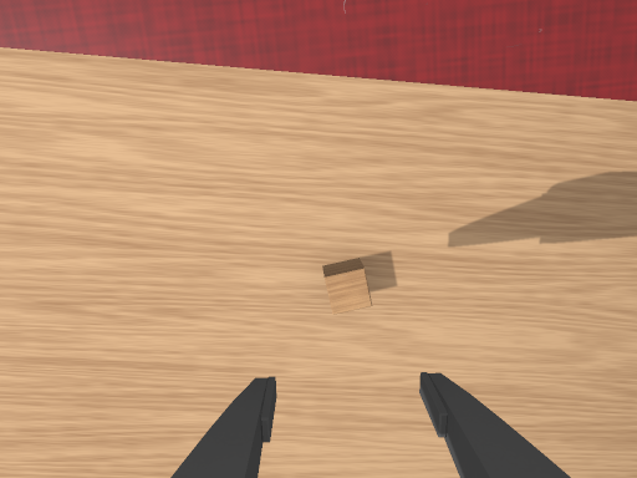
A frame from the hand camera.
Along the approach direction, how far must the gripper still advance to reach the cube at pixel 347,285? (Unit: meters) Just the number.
0.094
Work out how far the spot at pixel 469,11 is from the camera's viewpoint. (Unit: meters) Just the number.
0.212
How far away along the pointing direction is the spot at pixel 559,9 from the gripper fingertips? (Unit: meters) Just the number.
0.123
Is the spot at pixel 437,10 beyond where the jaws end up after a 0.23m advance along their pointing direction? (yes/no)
no
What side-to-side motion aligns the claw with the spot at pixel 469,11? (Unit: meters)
0.074 right
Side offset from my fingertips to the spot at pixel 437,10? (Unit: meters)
0.056 right
